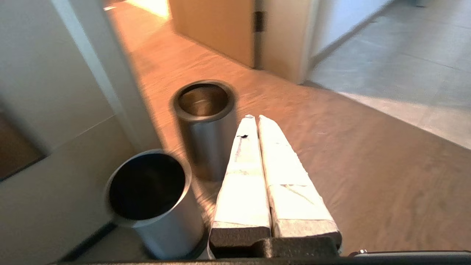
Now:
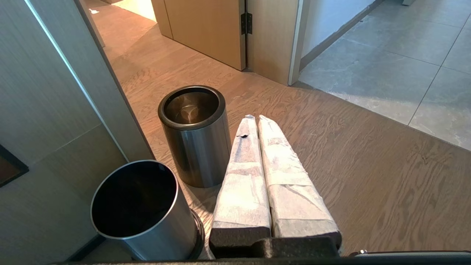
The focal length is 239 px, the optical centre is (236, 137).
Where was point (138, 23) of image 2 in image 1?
[151, 20]
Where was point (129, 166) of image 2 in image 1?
[141, 157]
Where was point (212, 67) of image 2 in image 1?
[223, 64]
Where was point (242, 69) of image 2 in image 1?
[253, 66]
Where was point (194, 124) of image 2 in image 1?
[205, 119]
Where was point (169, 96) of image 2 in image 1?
[181, 90]
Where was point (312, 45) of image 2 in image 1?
[323, 44]
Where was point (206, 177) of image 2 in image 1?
[215, 171]
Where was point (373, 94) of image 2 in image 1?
[384, 95]
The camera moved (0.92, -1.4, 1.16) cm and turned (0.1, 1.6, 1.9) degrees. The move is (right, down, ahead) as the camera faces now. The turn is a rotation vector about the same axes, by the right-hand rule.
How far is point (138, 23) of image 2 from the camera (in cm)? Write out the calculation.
Same point in image 1: (151, 20)
Lens distortion: small
Corrected for the turn = (151, 20) rotated by (-0.1, -1.6, -1.9) degrees = (140, 22)
Parallax in x = 140 − 138 = 2 px, too small to triangulate
Estimated depth ≈ 194.5 cm
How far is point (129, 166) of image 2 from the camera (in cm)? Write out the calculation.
Same point in image 1: (141, 157)
Lens distortion: small
Corrected for the turn = (141, 157) rotated by (-0.1, -1.6, -1.9) degrees = (134, 161)
Parallax in x = 134 − 129 = 5 px, too small to triangulate
Estimated depth ≈ 59.1 cm
